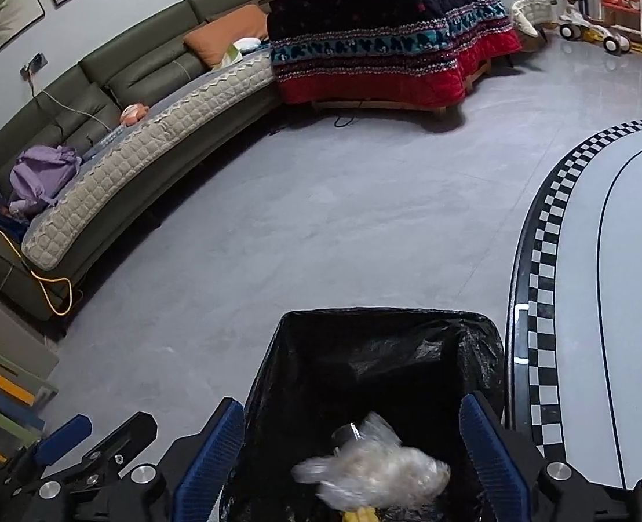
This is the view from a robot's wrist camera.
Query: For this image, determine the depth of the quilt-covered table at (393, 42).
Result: Around 1.118m
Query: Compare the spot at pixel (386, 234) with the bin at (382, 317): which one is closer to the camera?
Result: The bin at (382, 317)
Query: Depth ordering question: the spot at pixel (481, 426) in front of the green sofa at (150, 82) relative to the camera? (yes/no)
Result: Yes
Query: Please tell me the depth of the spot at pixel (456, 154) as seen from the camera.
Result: Around 1.104m
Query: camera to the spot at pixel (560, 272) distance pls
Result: Around 0.216m
